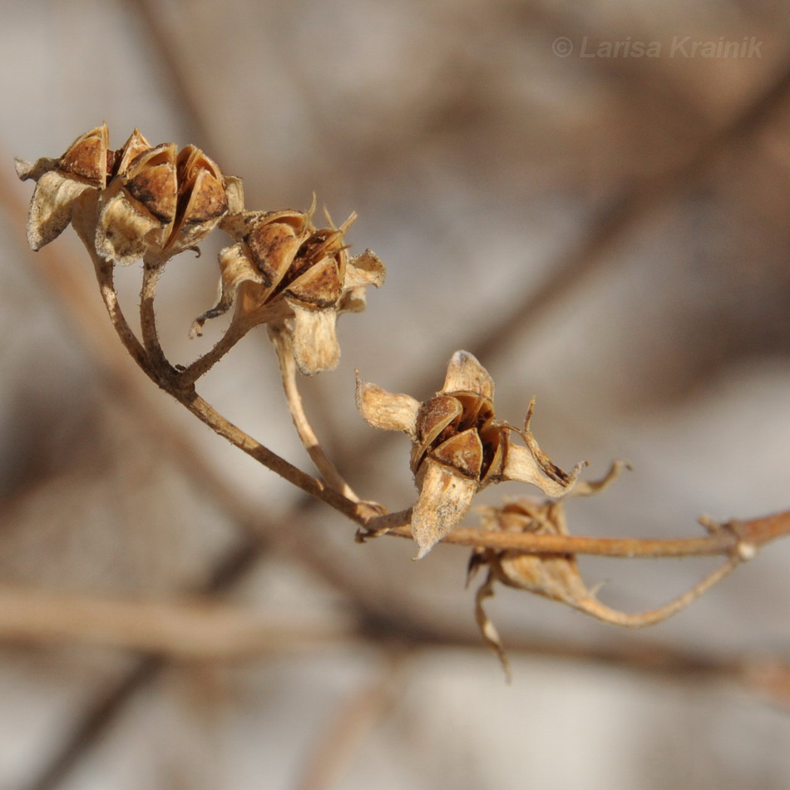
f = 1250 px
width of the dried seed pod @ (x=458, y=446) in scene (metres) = 0.014
